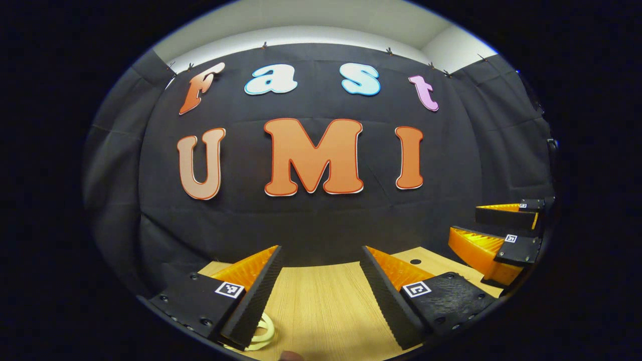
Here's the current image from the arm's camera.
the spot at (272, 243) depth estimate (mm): 480
